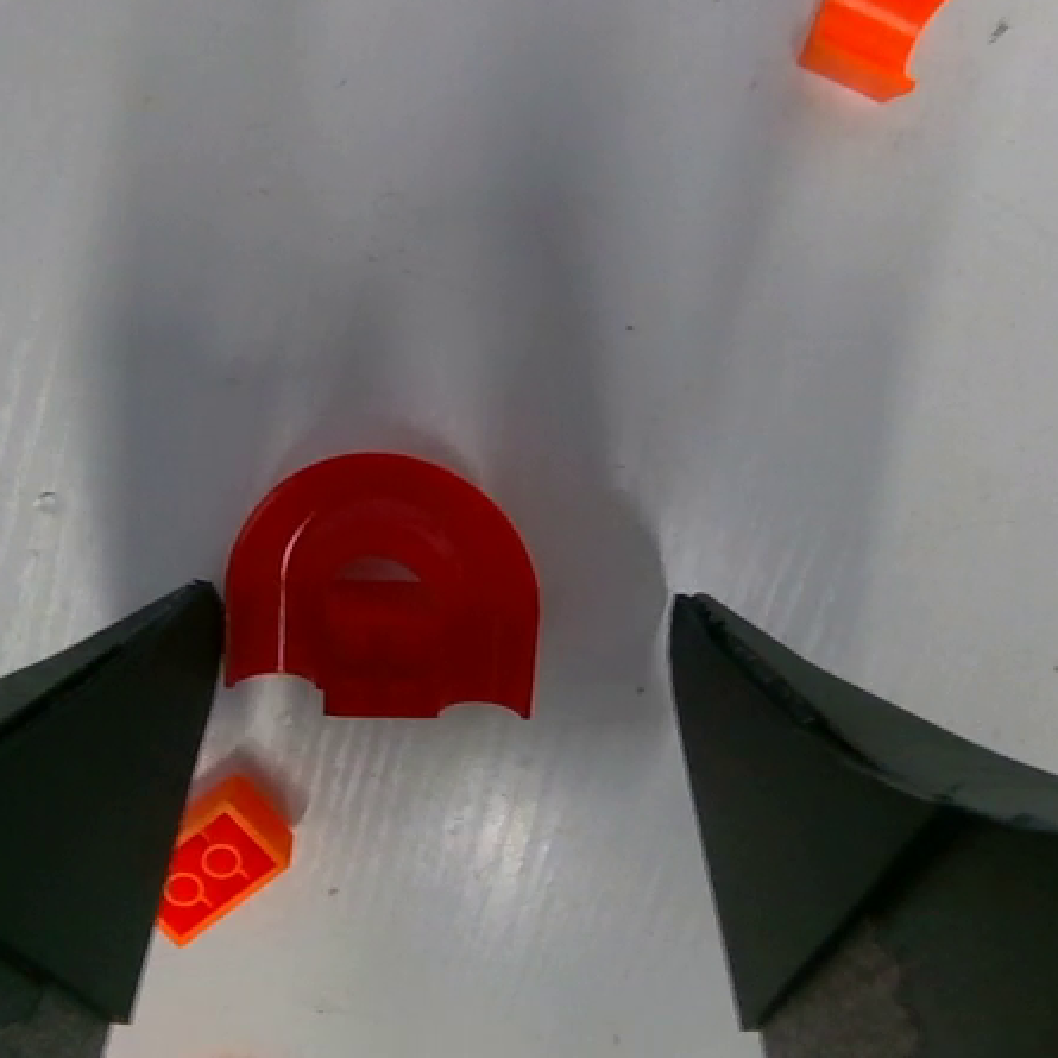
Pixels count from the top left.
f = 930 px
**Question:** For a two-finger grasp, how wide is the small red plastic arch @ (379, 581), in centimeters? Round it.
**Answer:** 5cm

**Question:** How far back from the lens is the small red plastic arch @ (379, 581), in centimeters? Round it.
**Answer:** 15cm

